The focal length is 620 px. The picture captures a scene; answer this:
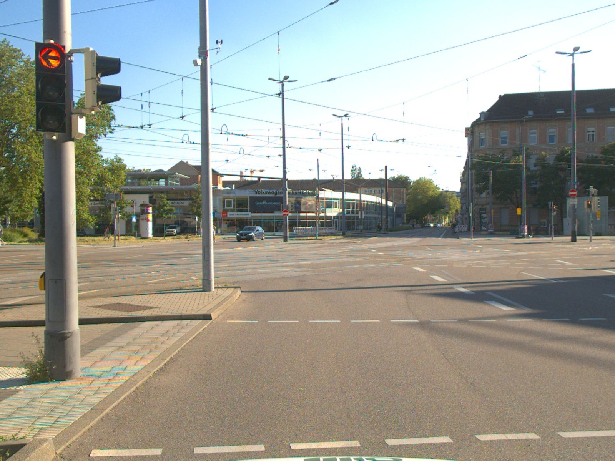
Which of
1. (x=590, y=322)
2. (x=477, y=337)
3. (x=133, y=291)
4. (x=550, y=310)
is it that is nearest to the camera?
(x=477, y=337)

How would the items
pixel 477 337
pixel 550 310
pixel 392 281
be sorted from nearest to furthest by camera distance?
pixel 477 337 → pixel 550 310 → pixel 392 281

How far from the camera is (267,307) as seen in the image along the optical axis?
39.8 ft

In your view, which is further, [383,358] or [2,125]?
[2,125]

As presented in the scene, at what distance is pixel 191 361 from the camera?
23.5 feet

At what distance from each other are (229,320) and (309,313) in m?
1.62

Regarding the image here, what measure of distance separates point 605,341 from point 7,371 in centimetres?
770

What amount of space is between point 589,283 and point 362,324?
33.7 feet

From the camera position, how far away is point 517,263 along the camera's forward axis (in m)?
24.4

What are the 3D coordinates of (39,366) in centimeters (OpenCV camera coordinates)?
(-268, 130, 627)

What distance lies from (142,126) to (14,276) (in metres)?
8.26

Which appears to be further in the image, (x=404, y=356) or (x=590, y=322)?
(x=590, y=322)

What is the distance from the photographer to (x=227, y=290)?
13.8 m

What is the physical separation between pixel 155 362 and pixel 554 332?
6.05 metres

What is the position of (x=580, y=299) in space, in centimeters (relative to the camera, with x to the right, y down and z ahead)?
(610, 147, 1372)

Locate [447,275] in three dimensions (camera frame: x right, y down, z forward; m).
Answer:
(4.39, 1.34, 19.32)

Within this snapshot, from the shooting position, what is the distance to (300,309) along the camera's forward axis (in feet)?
38.8

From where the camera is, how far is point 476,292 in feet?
49.8

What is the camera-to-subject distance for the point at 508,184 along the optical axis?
260 ft

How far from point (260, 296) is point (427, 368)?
710 cm

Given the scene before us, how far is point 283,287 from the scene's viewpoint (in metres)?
15.8

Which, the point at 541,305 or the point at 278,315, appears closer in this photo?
the point at 278,315

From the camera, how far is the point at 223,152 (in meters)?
33.9
